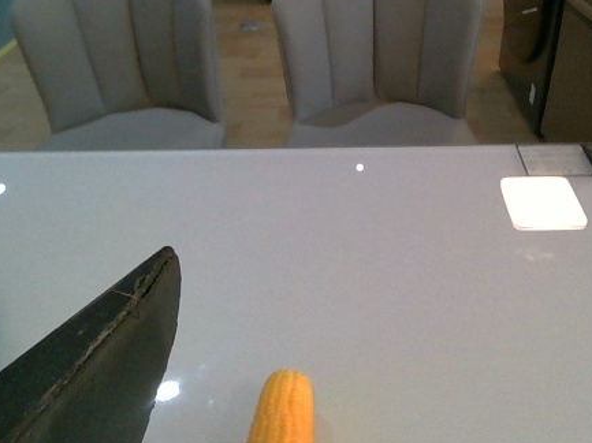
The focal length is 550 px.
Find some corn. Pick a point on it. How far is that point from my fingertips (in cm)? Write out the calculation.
Where the fingertips would meet: at (401, 270), depth: about 10.0 cm
Corn: at (280, 442), depth: about 36.0 cm
Forward = object depth - fingertip depth = 36.0 - 10.0 = 26.0 cm
Right of the fingertips: about -5.9 cm
Down from the fingertips: about 17.3 cm
Distance = sqrt(forward^2 + right^2 + down^2) = sqrt(26.0^2 + (-5.9)^2 + 17.3^2) = 31.8 cm
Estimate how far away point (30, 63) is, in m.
1.202
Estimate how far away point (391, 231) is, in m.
0.630
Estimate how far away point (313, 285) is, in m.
0.561
